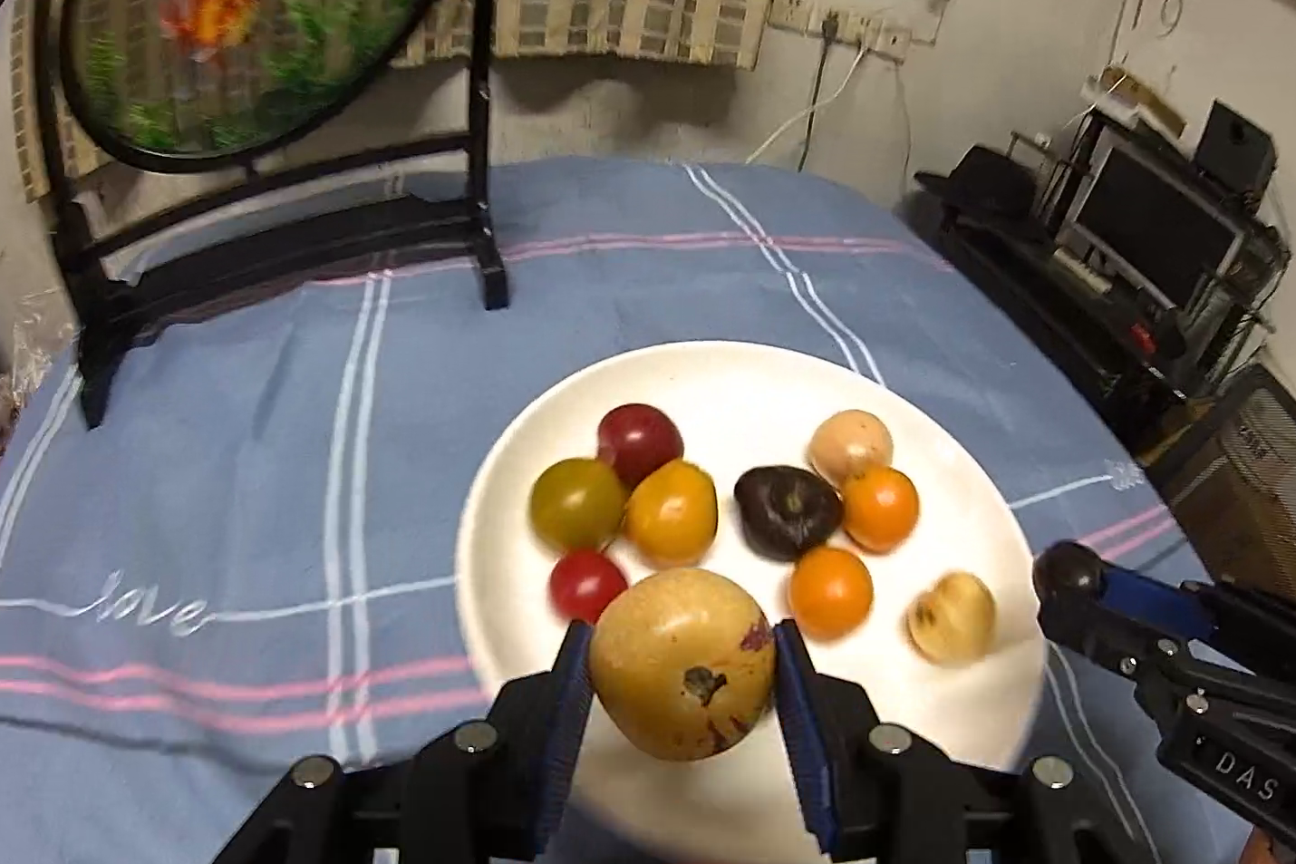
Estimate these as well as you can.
Check whether the width of the yellow-brown speckled fruit @ (682,653) is under 0.06 m. -> Yes
In terms of distance to the camera, which is greater: the red tomato @ (587,579) or the black stand @ (235,272)? -> The black stand
How much is the distance from the red tomato @ (587,579) to the yellow-brown speckled fruit @ (682,653) in m? -> Around 0.094 m
